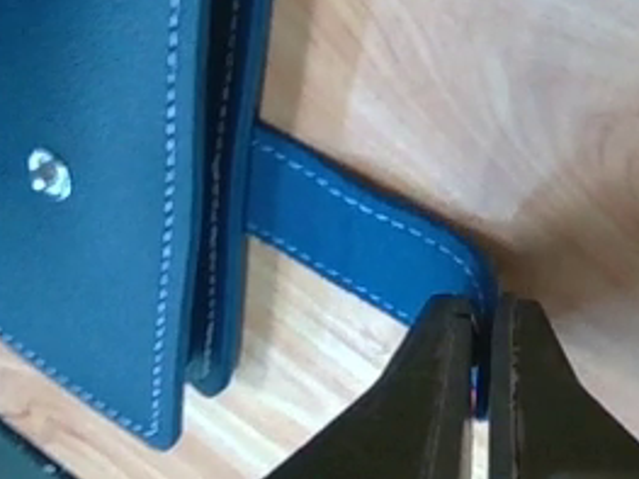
Q: What is the depth value of the spot at (x=448, y=62)?
A: 13.7 cm
B: 21.4 cm
A: A
Q: Please report how much more distance separates the camera from the spot at (x=54, y=448) than from the spot at (x=278, y=57).
A: 1.2 cm
B: 11.2 cm
C: 2.6 cm
D: 5.4 cm
A: B
Q: Range to the spot at (x=190, y=268)?
A: 16.4 cm
B: 9.5 cm
A: A
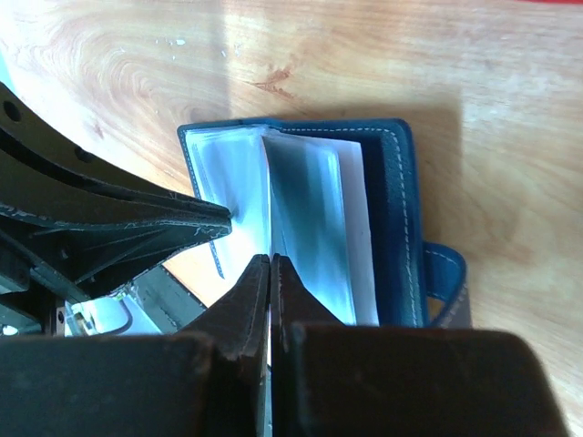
Q: What is the depth value of the spot at (x=410, y=84)?
A: 19.2 cm
B: 12.3 cm
C: 7.8 cm
D: 30.0 cm
A: B
Q: Please report how much more distance separates the camera from the spot at (x=404, y=306) than from the spot at (x=475, y=370).
A: 10.7 cm
B: 15.4 cm
C: 22.2 cm
A: A
Q: Range to the spot at (x=546, y=102)?
A: 9.9 cm
B: 14.6 cm
C: 31.9 cm
D: 21.6 cm
A: A
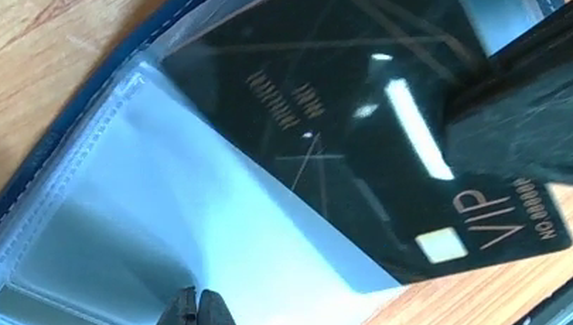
Q: What is the depth value of the spot at (x=386, y=168)?
A: 13.3 cm
B: 25.8 cm
A: A
Q: Range to the spot at (x=316, y=245)?
A: 10.3 cm
B: 15.5 cm
A: B
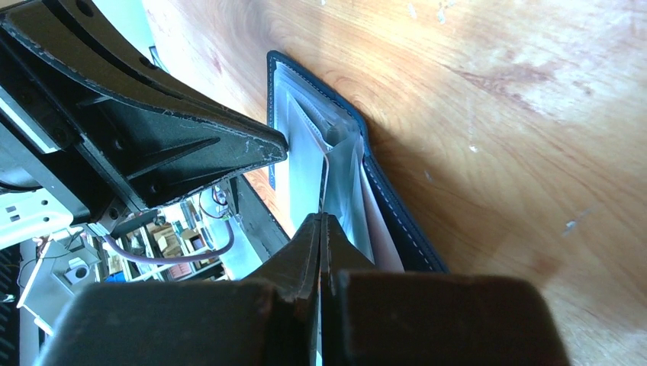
Q: What is the depth value of the spot at (x=255, y=201)?
A: 75.1 cm
B: 7.5 cm
C: 34.8 cm
D: 16.1 cm
A: C
Q: Range to the spot at (x=102, y=131)?
A: 23.0 cm
B: 9.7 cm
C: 14.9 cm
A: C
